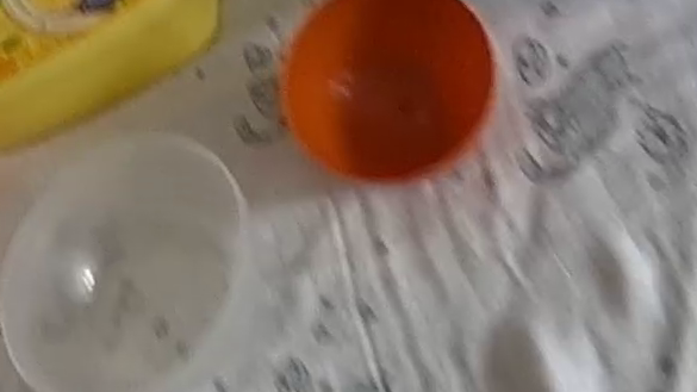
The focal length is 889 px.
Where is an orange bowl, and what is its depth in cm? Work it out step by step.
Pixel: (386, 79)
Edges: (280, 72), (495, 88)
Apparent span = √((495 - 280)² + (88 - 72)²) = 216 px
Physical span ≈ 6.6 cm
Depth = focal length · physical span / apparent span = 889 · 6.6 / 216 = 27.2 cm
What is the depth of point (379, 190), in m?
0.286
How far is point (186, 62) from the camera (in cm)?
35.2
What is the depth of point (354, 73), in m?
0.281
